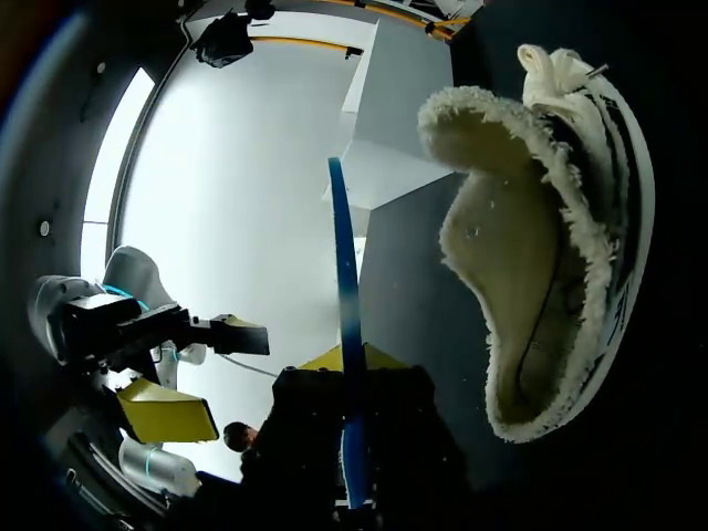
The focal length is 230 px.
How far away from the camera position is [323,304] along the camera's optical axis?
60.79 inches

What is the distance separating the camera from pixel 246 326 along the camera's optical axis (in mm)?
146

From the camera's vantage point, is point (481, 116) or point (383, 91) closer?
point (481, 116)

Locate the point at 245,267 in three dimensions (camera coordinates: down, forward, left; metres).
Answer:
(0.027, 1.393, 0.720)

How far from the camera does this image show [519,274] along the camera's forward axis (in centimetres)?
11.3

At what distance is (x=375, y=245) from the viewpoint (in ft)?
1.83

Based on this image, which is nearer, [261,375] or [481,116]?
[481,116]

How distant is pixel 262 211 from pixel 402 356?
4.318 feet

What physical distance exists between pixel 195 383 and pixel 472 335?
6.322ft

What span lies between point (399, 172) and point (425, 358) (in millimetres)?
264

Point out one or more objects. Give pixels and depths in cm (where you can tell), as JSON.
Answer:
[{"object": "fleece-lined shoe", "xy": [542, 266], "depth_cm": 11.4}, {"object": "insole", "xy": [345, 289]}]

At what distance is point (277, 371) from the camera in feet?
4.97

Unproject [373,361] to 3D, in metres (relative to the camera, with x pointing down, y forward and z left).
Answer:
(0.042, 0.093, -0.007)

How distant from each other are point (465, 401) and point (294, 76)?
1.87 metres

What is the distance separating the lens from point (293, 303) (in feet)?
4.90

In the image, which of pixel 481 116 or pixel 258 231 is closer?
pixel 481 116

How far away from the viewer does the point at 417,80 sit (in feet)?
0.83

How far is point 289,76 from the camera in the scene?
121.6 centimetres
